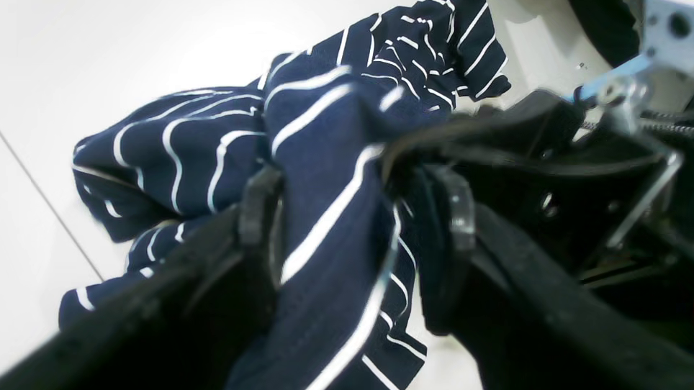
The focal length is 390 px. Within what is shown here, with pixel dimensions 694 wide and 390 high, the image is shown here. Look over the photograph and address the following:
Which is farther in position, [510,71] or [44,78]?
[510,71]

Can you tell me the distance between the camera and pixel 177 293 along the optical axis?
0.068 meters

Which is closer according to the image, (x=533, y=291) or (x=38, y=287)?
(x=533, y=291)

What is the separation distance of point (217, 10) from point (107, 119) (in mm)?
130

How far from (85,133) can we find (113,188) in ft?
0.172

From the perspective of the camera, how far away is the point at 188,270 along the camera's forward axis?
7.2 cm

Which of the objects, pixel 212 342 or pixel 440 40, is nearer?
pixel 212 342

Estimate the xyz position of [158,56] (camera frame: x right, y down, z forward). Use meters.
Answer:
(-0.131, -0.096, 0.285)

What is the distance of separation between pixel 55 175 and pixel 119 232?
4.9 cm

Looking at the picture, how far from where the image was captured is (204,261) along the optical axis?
0.245ft

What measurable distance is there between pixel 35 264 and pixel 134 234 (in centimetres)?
4.8

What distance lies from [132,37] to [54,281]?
0.566 feet

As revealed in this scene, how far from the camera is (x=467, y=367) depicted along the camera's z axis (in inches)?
11.29

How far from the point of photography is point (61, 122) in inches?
9.50

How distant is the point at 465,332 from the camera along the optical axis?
0.272 feet

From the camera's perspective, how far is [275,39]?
0.333m

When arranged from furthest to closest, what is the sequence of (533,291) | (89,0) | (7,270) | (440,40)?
(440,40) → (89,0) → (7,270) → (533,291)

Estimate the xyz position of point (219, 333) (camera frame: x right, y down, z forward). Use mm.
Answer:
(-25, 28, 77)

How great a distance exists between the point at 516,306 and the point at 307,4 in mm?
362

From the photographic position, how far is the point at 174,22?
11.87 inches

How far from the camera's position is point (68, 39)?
26.4cm

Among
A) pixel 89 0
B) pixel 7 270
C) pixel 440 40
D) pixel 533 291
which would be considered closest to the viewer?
pixel 533 291

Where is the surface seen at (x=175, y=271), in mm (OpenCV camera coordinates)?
(-31, 14, 71)
